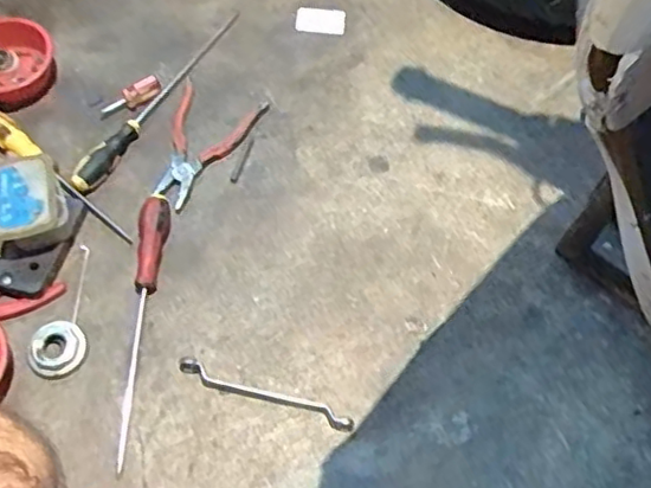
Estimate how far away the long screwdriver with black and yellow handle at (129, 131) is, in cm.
91.9
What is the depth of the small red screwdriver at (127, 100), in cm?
91.5
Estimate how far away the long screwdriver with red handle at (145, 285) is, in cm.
78.0
